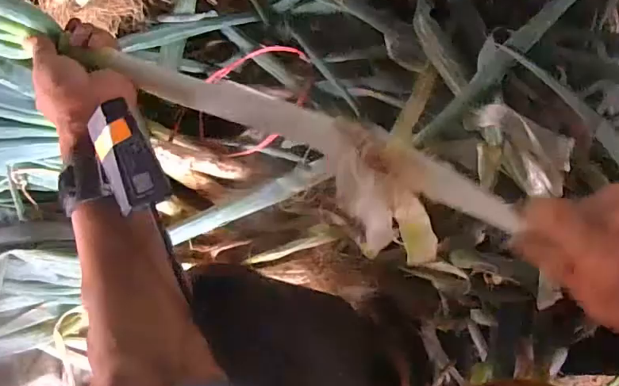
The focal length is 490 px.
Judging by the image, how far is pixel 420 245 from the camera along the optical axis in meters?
0.408

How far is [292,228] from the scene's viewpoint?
27.92 inches

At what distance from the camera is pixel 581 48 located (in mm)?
751

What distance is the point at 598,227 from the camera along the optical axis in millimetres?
217

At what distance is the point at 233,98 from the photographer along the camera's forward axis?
33.4 cm

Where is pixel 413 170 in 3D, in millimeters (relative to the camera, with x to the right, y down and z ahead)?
(61, -14, 284)

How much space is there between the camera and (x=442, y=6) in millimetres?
677

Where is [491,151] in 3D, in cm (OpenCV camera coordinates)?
(22.0, -5.4, 56.8)

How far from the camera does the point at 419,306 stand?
715 mm

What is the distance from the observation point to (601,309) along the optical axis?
226mm

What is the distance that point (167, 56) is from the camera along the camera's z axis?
0.733m
